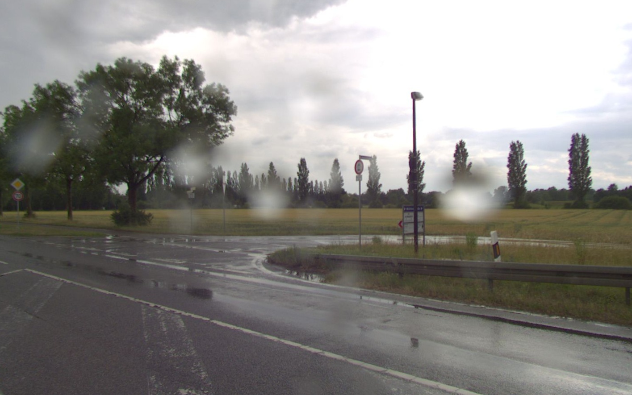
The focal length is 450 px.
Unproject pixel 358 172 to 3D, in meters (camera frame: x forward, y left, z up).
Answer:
(17.86, -1.72, 0.99)

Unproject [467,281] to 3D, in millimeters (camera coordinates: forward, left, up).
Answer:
(9042, -3059, -1651)

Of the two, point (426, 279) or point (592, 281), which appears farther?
point (426, 279)

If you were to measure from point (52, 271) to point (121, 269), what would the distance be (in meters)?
1.62

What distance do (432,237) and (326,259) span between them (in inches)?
400

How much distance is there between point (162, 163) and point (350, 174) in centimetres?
2049

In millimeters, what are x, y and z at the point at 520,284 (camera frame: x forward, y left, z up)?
(8298, -3768, -1575)

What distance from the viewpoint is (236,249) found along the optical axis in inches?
707

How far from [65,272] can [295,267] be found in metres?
5.58

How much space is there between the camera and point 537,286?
8120 millimetres

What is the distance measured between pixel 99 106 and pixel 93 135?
5.00m

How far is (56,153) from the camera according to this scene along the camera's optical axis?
3909 cm

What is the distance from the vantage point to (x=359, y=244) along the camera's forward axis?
20053 millimetres

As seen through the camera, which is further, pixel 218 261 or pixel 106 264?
pixel 218 261

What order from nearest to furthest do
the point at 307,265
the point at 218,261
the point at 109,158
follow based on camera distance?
the point at 307,265, the point at 218,261, the point at 109,158

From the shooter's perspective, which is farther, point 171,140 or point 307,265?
point 171,140

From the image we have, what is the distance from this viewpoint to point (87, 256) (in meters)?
14.4

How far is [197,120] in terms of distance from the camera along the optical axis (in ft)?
107

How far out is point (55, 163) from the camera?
3925 cm

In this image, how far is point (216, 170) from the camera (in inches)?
1267

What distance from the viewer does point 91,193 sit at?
4383 cm

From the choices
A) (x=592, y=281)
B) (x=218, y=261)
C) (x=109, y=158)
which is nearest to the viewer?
(x=592, y=281)

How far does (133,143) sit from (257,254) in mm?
16123
